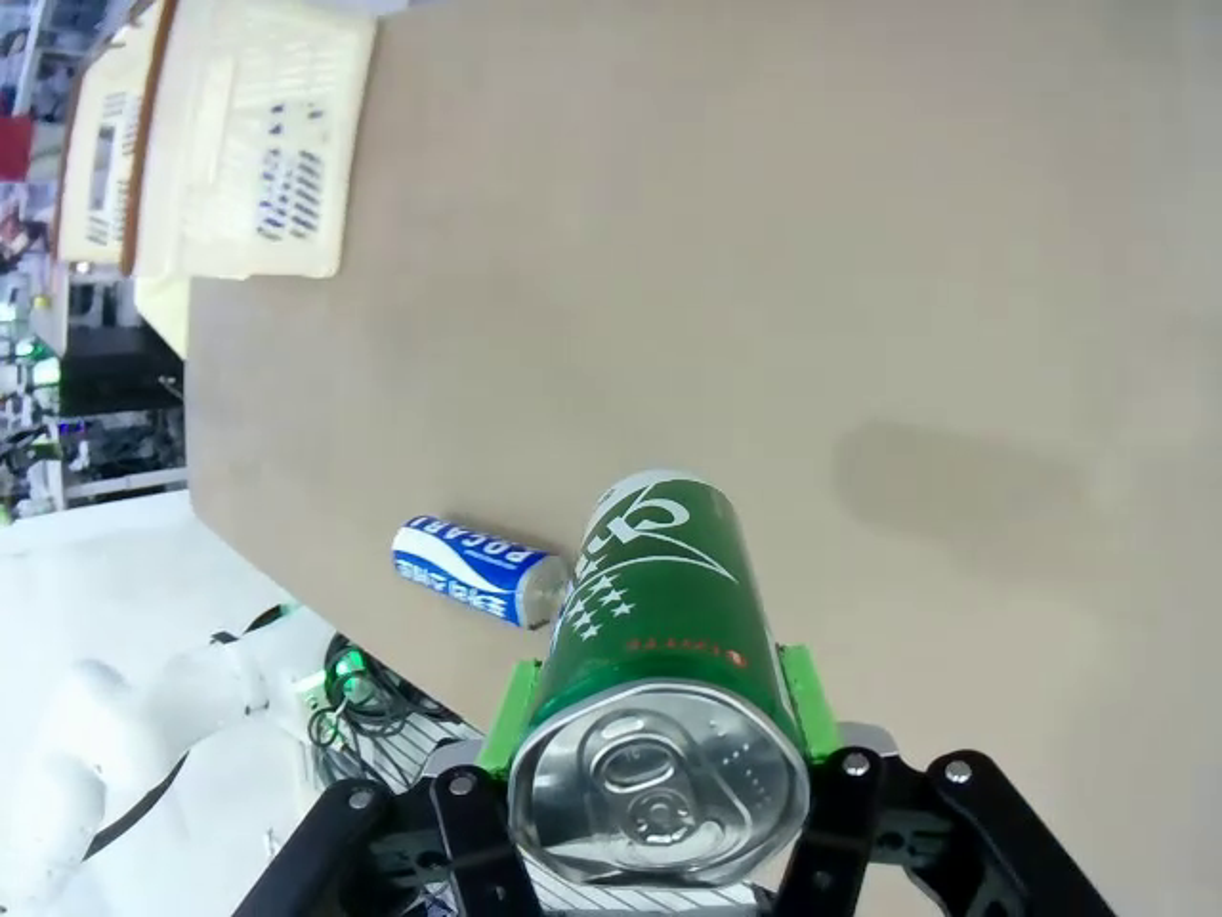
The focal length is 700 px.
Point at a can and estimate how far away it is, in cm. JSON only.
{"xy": [659, 768], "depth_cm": 9.3}
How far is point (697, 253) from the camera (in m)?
0.34
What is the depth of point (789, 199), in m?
0.30
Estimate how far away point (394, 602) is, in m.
0.55
